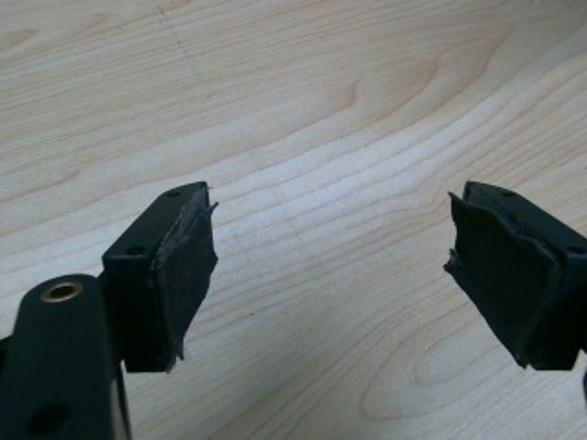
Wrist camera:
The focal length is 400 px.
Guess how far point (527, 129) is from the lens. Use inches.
7.5 inches

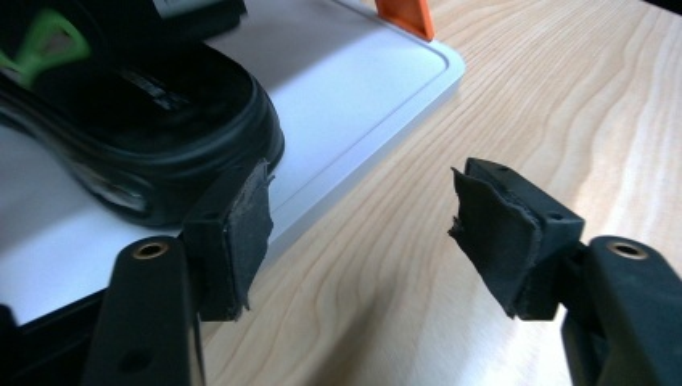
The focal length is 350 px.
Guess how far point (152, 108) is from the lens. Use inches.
4.5 inches

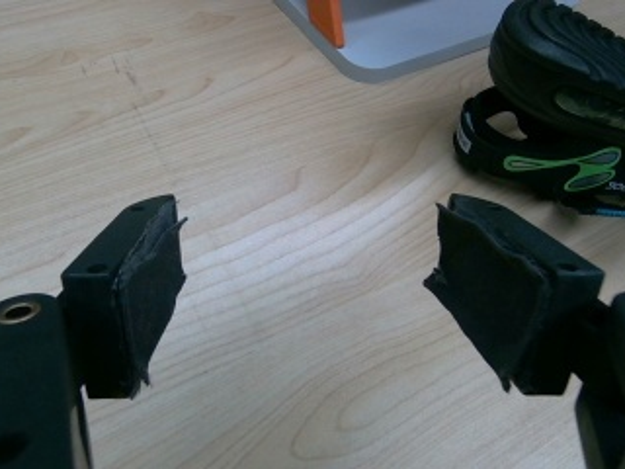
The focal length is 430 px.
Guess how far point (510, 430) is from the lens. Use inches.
7.3 inches

